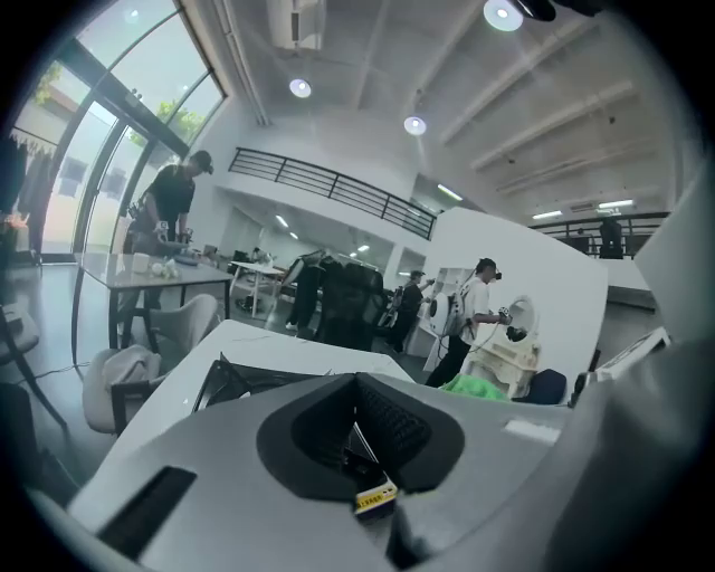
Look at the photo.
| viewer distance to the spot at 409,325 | 298 centimetres |
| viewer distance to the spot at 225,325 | 46 centimetres |
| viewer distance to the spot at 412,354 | 295 centimetres |
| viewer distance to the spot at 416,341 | 291 centimetres |
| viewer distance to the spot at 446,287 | 307 centimetres |
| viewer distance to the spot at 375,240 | 449 centimetres |
